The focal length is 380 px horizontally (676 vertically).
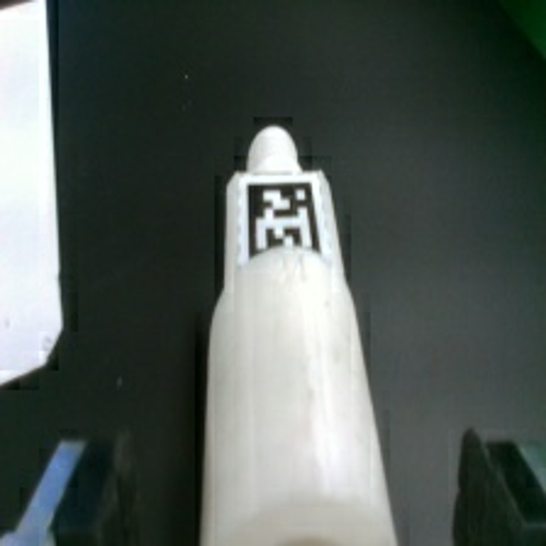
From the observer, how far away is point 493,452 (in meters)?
0.076

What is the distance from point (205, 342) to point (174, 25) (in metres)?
0.110

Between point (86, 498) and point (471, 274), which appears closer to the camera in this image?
point (86, 498)

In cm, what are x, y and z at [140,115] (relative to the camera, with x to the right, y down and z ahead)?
(-6.1, -3.9, 17.3)

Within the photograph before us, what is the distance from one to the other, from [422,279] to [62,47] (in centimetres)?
17.6

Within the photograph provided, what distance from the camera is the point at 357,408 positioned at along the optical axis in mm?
81

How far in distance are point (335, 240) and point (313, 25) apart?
120mm

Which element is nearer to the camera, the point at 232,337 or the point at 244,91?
the point at 232,337

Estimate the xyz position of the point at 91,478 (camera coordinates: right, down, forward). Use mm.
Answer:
(-34, 22, 71)

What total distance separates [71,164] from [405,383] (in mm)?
140

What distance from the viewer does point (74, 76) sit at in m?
0.180

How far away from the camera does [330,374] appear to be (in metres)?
0.081

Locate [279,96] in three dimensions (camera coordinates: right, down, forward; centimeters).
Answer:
(0.1, -4.6, 18.3)

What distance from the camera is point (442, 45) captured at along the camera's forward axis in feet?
0.669

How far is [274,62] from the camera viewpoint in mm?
192

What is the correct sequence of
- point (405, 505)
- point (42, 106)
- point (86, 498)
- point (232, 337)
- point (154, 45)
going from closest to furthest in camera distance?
point (86, 498) → point (232, 337) → point (405, 505) → point (42, 106) → point (154, 45)

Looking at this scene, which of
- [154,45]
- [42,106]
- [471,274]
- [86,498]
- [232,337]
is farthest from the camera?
[154,45]

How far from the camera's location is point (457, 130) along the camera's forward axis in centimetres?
18.0

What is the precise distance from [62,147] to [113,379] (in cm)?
7.1

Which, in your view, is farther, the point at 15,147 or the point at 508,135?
the point at 508,135

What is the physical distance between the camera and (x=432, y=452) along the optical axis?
0.123 m

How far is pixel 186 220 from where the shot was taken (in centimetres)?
15.3

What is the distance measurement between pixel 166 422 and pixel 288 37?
0.423ft
